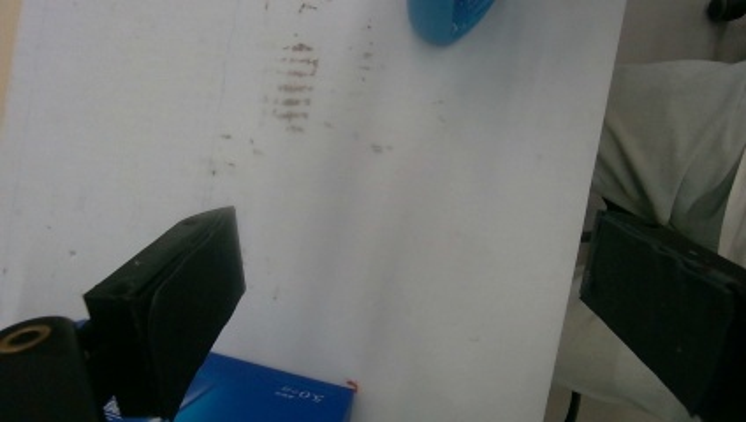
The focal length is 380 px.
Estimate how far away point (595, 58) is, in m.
0.283
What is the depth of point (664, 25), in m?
0.903
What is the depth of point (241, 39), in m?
0.315
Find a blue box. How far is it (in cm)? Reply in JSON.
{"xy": [241, 391], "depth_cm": 27.0}
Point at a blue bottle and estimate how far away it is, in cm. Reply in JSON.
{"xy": [442, 18], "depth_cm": 25.3}
